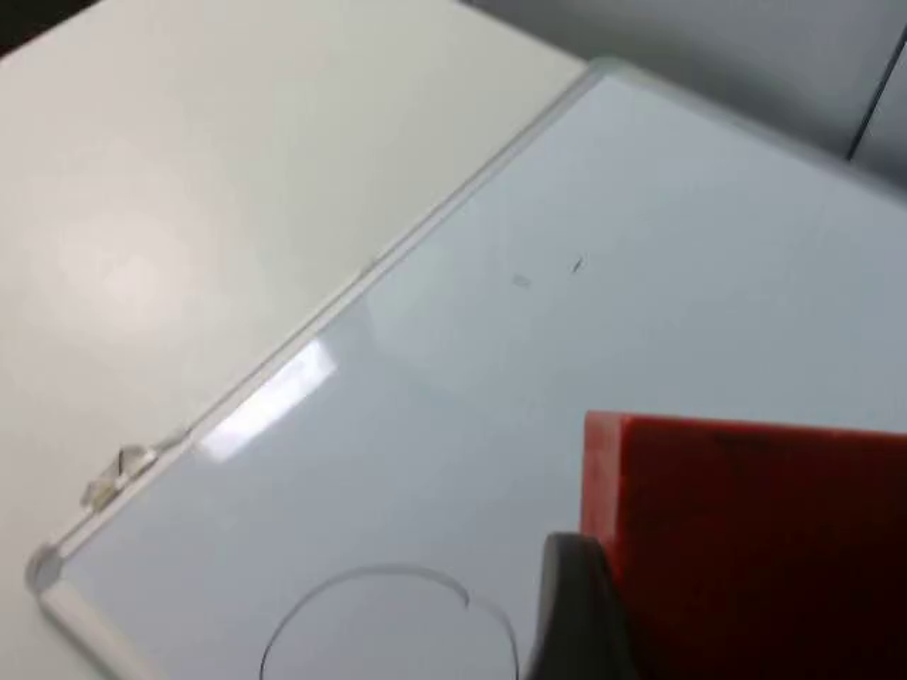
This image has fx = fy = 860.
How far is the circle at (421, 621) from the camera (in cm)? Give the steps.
Real size: about 12.4 cm
Edges: (281, 621), (508, 621)
Size in the image = 508 - 281 = 227 px
Depth = focal length * real size / size in the image = 860 * 12.4 / 227 = 47.0 cm
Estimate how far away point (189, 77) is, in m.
0.736
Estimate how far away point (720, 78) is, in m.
0.714
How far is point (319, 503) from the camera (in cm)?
51.2
